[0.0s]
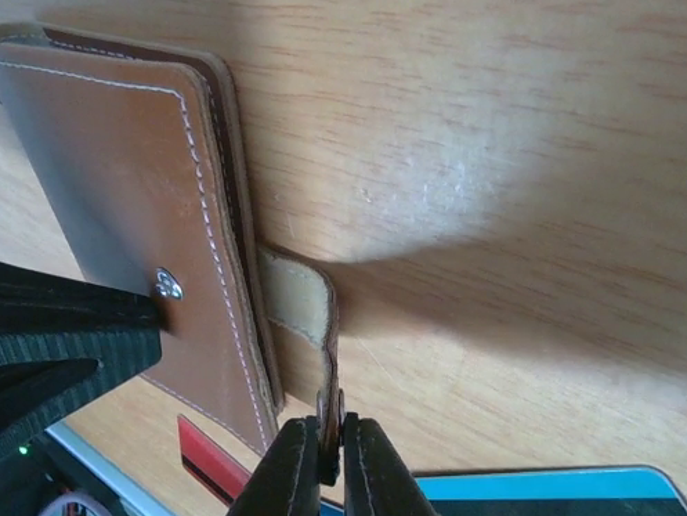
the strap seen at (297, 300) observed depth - 0.122 m
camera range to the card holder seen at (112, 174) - 0.115 m
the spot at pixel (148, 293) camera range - 0.138 m
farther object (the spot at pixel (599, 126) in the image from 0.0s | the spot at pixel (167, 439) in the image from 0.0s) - the spot at pixel (167, 439) in the image from 0.0s
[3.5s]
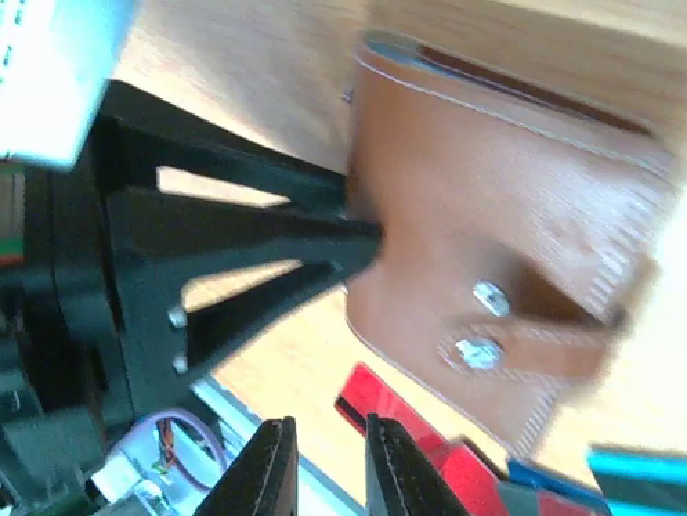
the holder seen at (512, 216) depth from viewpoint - 0.122 m
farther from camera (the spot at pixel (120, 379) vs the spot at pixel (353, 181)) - the spot at pixel (353, 181)
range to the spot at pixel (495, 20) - 0.116 m
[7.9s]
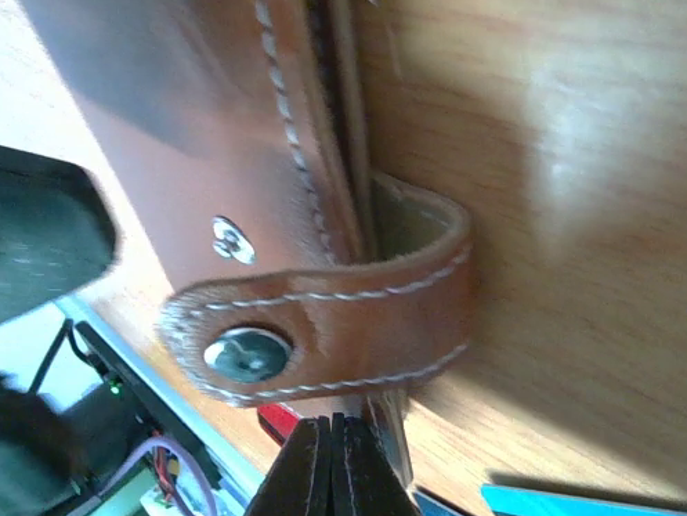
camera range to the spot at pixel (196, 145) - 0.083 m
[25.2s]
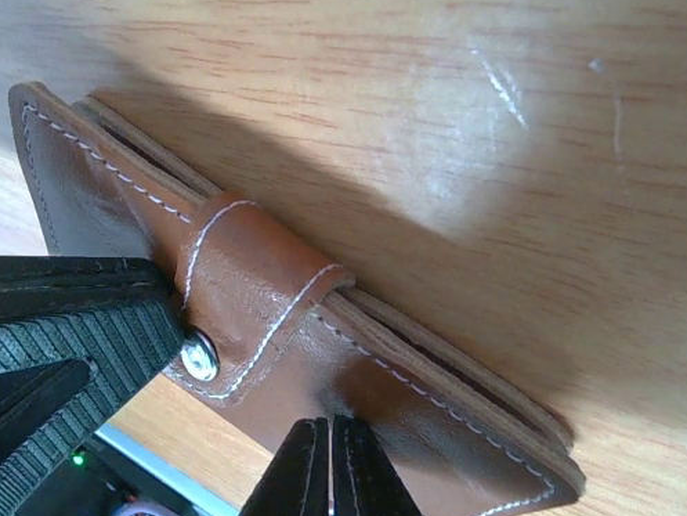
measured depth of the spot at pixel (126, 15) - 0.077 m
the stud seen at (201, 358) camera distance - 0.098 m
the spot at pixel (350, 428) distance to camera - 0.086 m
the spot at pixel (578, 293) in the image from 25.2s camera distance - 0.066 m
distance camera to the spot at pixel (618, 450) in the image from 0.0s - 0.092 m
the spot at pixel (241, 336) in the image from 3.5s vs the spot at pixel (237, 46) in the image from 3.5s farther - the spot at pixel (237, 46) in the image from 3.5s
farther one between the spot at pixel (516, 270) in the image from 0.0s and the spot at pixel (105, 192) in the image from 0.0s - the spot at pixel (105, 192) in the image from 0.0s
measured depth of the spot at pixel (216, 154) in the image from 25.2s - 0.087 m
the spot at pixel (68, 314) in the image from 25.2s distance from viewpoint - 0.078 m
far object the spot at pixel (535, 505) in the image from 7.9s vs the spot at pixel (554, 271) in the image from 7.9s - the spot at pixel (535, 505) in the image from 7.9s
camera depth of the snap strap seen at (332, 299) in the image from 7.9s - 0.062 m
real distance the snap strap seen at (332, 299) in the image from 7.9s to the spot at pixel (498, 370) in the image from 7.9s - 0.034 m
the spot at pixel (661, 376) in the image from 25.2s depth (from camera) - 0.067 m
